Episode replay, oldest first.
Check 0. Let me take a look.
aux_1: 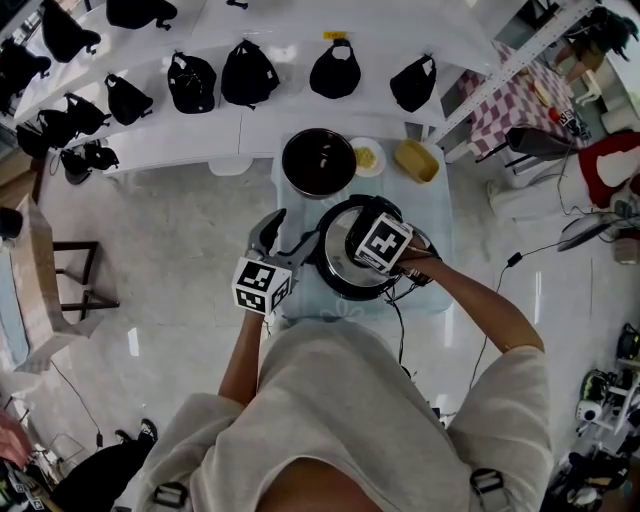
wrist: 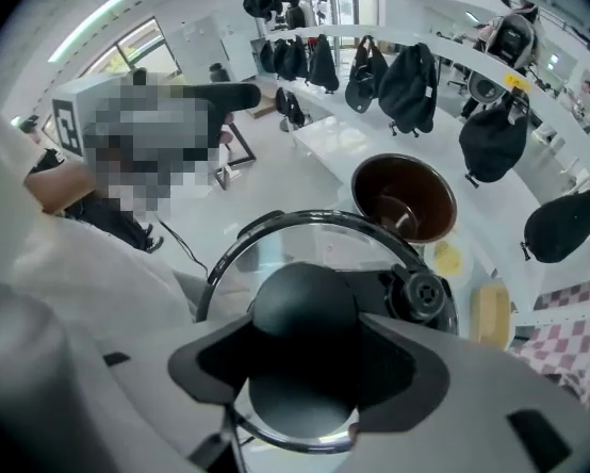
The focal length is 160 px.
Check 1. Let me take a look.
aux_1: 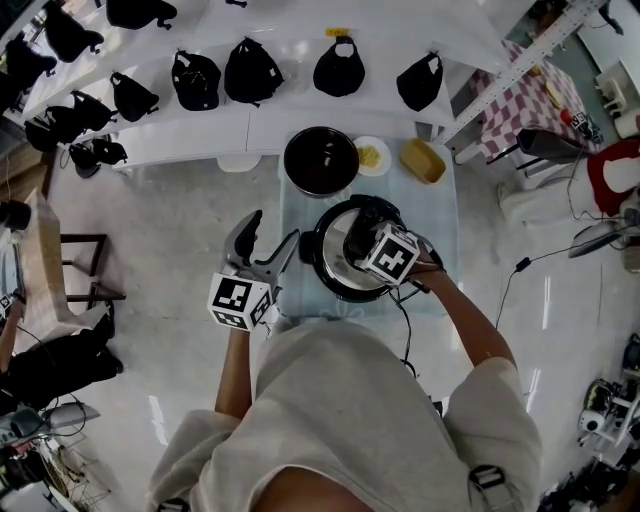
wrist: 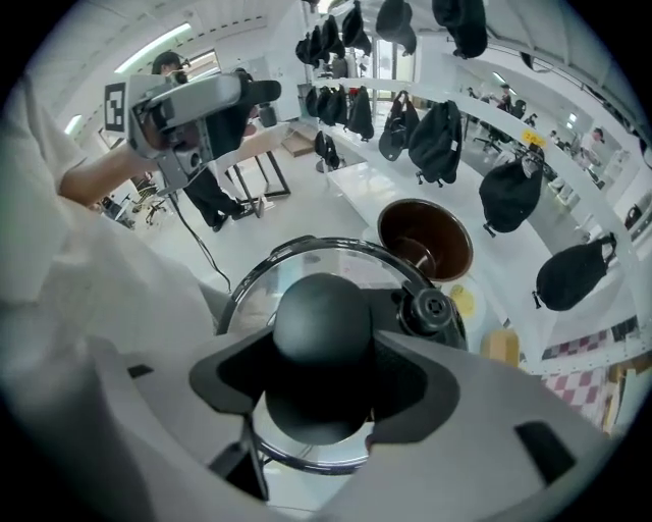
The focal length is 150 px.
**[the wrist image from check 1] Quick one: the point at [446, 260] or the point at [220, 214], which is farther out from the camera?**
The point at [220, 214].

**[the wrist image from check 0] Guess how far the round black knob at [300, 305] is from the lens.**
9.2 cm.

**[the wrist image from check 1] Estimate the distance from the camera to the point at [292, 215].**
149.8 cm.

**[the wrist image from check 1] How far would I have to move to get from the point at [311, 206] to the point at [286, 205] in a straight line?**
27.5 cm.

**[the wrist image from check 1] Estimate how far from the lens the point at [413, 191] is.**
55.9 cm.

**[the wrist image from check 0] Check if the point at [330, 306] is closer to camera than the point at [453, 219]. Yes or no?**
Yes.

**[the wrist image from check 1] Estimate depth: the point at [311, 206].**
154.0 cm.

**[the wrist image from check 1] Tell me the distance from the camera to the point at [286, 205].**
158.5 cm.

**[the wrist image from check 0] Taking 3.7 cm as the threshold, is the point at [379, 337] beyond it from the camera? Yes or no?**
Yes.

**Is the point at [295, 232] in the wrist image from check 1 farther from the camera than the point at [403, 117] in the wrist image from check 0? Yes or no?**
Yes.

